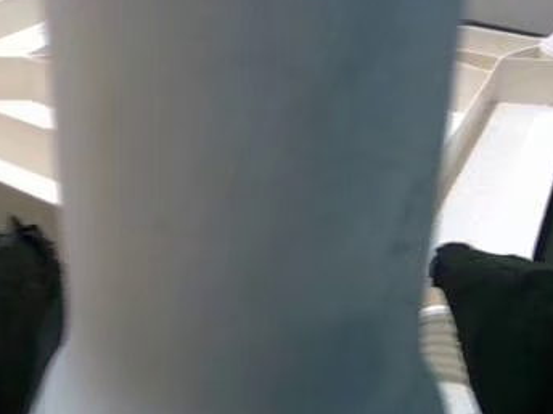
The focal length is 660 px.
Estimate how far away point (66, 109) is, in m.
0.065
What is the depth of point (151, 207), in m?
0.061
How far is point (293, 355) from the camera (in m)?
0.062
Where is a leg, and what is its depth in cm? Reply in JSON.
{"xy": [248, 158], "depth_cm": 5.6}
